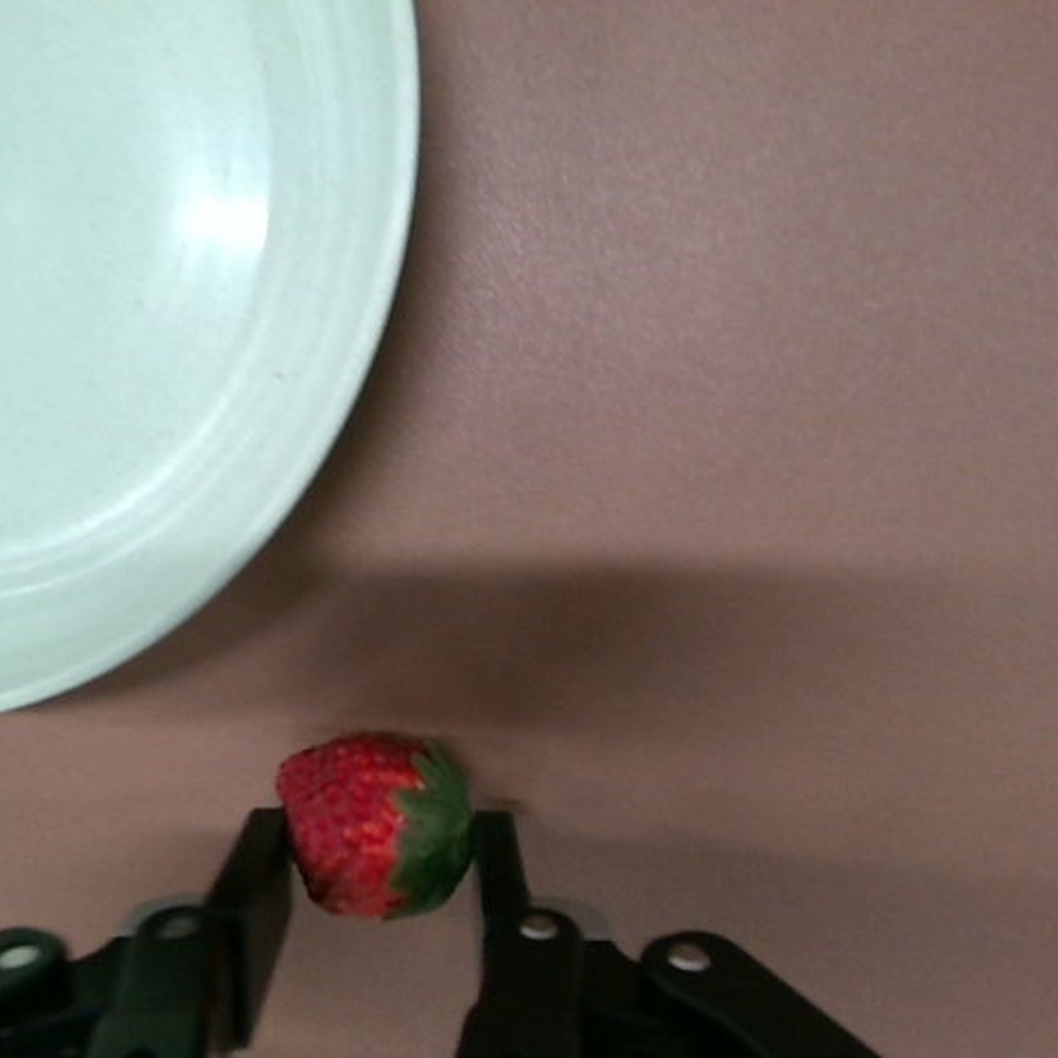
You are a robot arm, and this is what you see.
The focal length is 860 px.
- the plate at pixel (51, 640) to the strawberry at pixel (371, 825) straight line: 0.065 m.
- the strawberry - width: 0.032 m.
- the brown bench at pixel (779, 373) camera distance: 0.147 m.
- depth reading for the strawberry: 0.142 m.
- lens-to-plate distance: 0.150 m.
